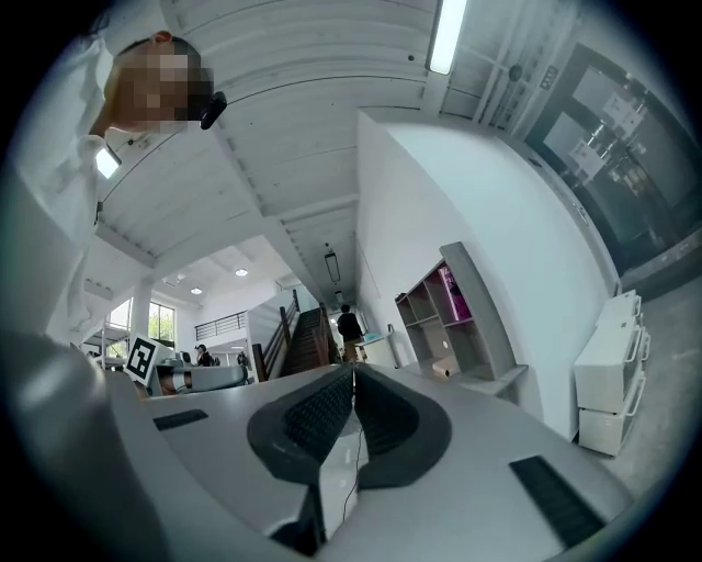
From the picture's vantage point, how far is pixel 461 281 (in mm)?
611

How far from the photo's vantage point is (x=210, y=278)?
6.238 metres

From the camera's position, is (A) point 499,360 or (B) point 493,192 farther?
(B) point 493,192

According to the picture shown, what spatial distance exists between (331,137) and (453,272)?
1.702 metres

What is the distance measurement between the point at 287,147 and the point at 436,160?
1.391 m

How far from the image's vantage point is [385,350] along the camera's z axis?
76.98 inches

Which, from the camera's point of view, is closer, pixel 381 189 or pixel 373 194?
pixel 381 189

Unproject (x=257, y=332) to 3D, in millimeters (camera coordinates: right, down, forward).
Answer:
(-2131, 1155, 3293)

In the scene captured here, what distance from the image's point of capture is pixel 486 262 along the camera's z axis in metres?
0.574

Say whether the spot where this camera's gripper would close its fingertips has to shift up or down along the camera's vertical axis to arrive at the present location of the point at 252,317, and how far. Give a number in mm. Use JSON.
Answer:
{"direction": "down", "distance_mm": 793}

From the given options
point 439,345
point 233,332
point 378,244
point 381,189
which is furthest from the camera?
point 233,332

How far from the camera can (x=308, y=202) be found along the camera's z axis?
6.147 feet

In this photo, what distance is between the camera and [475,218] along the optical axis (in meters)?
0.615

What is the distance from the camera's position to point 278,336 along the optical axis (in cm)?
424.5

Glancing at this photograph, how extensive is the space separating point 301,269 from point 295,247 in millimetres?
611

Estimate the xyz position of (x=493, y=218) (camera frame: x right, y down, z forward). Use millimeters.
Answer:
(659, -288, 616)

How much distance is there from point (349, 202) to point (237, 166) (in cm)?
148.1

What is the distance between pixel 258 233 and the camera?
190.0 centimetres

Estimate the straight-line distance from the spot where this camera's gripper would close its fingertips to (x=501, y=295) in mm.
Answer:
734

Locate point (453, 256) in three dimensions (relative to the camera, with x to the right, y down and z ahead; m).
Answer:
(0.438, -0.104, 0.654)

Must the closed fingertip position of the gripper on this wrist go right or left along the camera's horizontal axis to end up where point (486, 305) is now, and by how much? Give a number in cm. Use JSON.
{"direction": "right", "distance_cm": 55.7}

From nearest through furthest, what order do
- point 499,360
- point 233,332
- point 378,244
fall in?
point 499,360 → point 378,244 → point 233,332

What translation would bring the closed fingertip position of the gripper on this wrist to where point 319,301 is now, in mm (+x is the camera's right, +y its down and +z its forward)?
(-1030, 607, 4952)

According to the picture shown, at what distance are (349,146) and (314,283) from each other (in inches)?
122.97

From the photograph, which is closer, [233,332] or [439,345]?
[439,345]

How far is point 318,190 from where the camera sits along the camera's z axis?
1890 mm

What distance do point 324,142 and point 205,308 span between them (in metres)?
9.092
